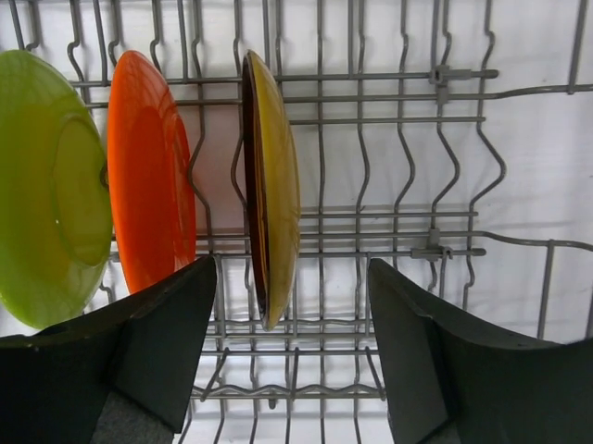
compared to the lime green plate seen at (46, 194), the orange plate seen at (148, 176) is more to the right in this shot.
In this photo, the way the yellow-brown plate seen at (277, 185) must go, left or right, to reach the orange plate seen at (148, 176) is left.
